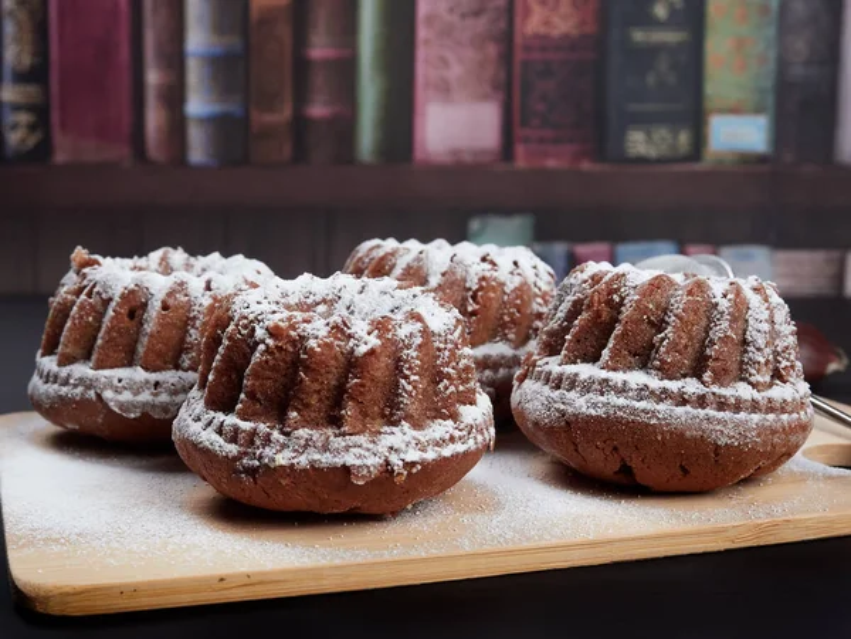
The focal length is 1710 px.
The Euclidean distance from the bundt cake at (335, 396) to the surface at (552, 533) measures 0.074 m.
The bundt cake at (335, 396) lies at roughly 0.498 m from the camera.
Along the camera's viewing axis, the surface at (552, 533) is 0.492 m out.
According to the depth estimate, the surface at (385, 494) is 0.495 m from the camera.
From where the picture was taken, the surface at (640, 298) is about 0.541 m away.
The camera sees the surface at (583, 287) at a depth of 0.565 m.
